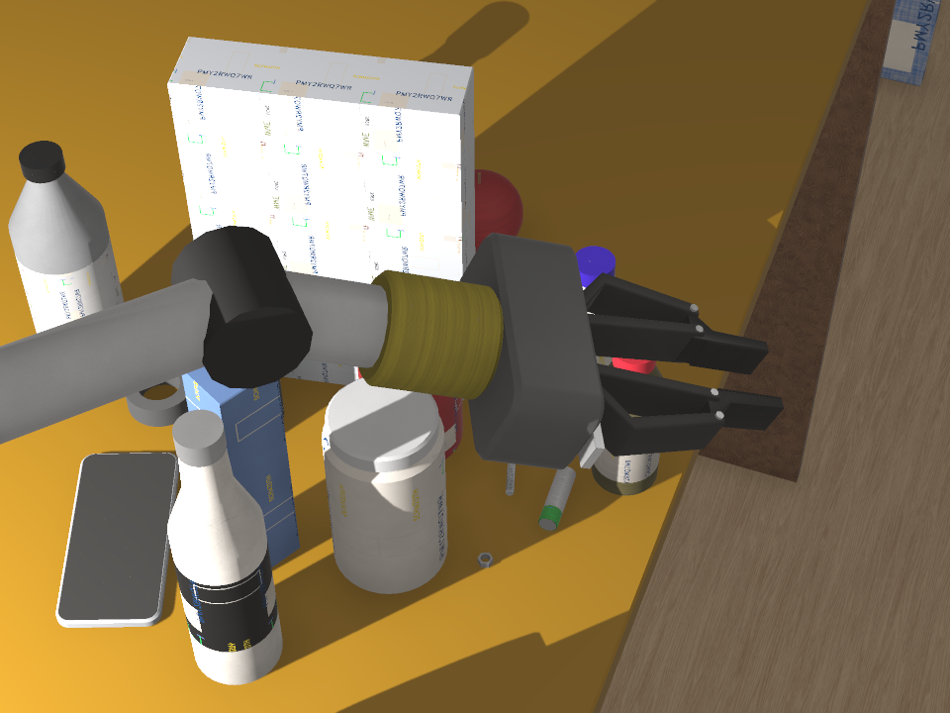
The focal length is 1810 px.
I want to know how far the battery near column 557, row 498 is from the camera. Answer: 1.297 metres.
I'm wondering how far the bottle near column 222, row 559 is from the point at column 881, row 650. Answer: It's about 1.403 metres.
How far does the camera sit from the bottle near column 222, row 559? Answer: 1.108 metres or so.
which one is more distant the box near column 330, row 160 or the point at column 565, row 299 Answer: The more distant is the box near column 330, row 160.
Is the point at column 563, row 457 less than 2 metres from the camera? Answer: Yes
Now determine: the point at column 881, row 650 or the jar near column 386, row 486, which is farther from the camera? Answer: The point at column 881, row 650, it's more distant.
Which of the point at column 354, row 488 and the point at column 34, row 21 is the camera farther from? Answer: It's the point at column 34, row 21.
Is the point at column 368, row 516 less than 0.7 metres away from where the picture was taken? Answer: No
